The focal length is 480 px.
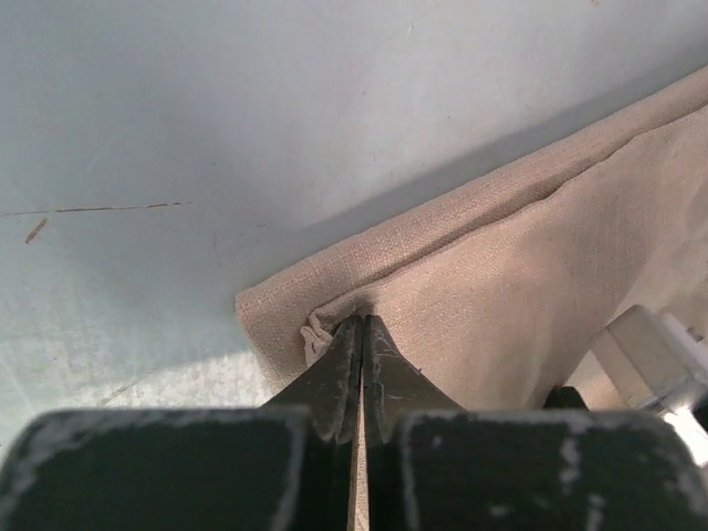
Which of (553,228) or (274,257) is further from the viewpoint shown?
(553,228)

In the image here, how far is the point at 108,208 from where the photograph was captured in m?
0.102

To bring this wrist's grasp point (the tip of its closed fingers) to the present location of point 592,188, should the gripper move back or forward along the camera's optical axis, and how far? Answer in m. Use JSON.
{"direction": "forward", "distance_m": 0.021}

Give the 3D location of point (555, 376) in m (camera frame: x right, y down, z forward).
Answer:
(0.096, 0.053, 0.221)

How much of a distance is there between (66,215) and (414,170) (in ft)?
0.286

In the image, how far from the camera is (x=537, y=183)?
157 mm

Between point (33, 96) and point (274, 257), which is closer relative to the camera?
point (33, 96)

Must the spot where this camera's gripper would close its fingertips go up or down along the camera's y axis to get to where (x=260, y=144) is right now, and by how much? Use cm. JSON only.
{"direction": "up", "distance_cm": 4.7}

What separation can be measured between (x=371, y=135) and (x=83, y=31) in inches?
2.61

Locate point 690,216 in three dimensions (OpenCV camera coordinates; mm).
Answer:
(162, -24, 222)

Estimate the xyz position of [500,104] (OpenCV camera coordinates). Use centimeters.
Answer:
(4.5, -4.9, 14.2)

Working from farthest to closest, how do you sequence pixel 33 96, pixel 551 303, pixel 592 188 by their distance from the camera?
pixel 551 303
pixel 592 188
pixel 33 96

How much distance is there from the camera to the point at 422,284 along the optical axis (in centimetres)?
15.2

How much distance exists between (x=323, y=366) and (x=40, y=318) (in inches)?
2.51

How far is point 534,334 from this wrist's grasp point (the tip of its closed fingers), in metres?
0.089

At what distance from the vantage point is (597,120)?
16.8 centimetres

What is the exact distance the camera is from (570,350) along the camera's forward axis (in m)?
0.215

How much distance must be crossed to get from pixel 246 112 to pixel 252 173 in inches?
0.56

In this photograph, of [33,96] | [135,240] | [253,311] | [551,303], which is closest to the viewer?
[33,96]

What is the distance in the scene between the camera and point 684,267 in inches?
9.64

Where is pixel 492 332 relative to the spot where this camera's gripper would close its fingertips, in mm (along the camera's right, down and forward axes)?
(51, 8, 35)

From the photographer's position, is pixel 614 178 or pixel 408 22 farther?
pixel 614 178

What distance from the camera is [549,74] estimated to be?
147 millimetres

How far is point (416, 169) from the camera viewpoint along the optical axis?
0.138 metres

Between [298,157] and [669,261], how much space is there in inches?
8.23

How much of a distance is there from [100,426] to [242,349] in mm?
104

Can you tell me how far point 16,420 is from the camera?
113 millimetres
